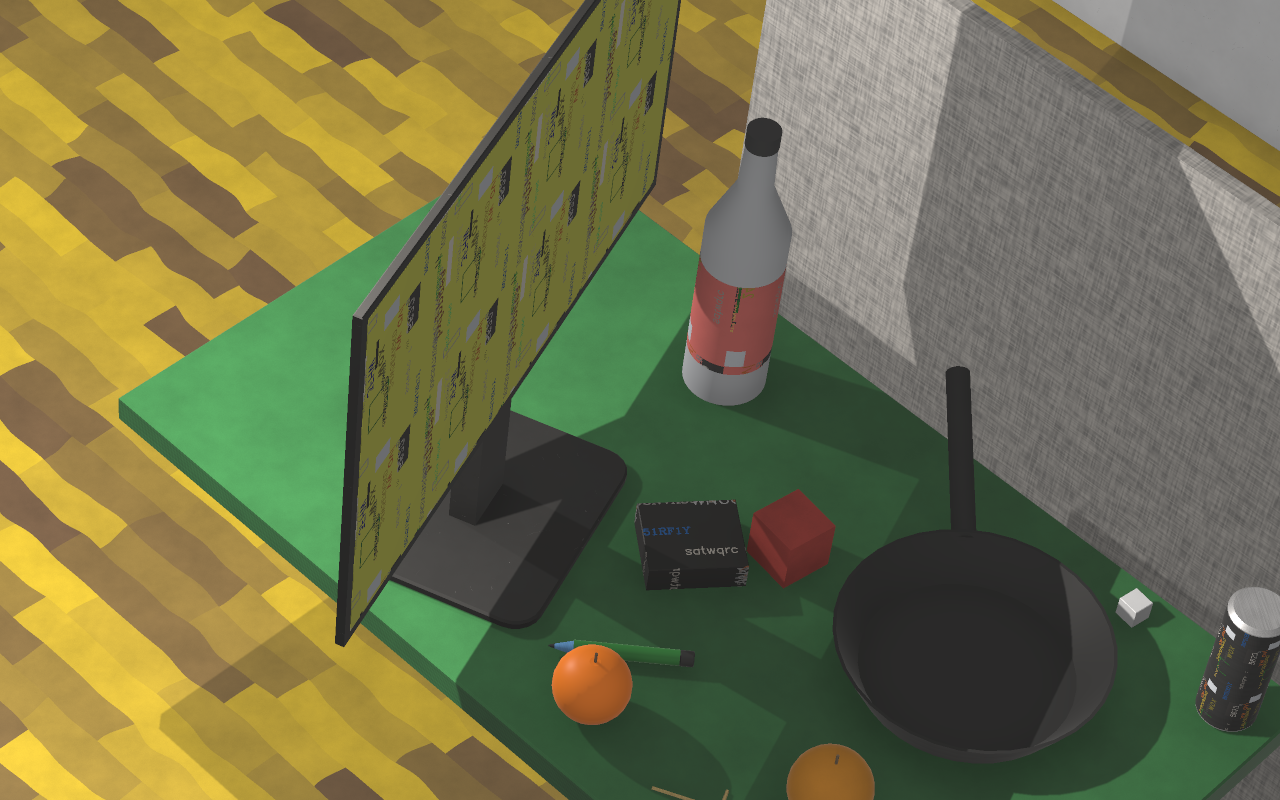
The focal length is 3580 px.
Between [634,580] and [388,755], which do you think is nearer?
[634,580]

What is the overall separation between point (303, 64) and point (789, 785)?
6.964ft

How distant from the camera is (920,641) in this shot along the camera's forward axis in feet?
9.921

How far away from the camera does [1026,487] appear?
3718mm

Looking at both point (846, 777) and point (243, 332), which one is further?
point (243, 332)

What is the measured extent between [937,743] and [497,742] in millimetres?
1205

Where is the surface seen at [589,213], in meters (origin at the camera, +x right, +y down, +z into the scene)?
(-0.042, -0.156, 2.984)

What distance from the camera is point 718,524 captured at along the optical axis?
3060mm

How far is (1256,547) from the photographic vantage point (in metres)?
3.507

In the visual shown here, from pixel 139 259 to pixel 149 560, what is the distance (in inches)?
19.42

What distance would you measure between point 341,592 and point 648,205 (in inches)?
77.48

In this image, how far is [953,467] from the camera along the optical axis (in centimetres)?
309.7

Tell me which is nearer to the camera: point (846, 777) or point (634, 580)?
point (846, 777)

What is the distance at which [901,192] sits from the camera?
362.3 cm

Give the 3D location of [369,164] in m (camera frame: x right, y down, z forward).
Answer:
(-0.351, -0.306, 4.646)

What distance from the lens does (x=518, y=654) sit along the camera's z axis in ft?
9.769

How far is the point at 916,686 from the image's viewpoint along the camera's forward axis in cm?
299.0
